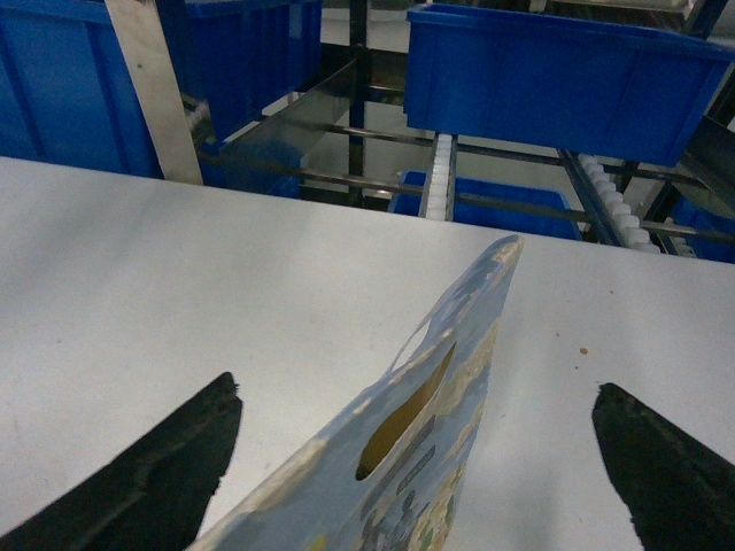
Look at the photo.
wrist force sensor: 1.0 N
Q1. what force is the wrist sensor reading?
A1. 1.0 N

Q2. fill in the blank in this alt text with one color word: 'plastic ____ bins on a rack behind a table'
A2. blue

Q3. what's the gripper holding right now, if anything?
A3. nothing, it looks open

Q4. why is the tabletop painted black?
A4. the tabletop isn't black, it's white.

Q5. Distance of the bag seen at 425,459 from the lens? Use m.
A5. about 0.144 m

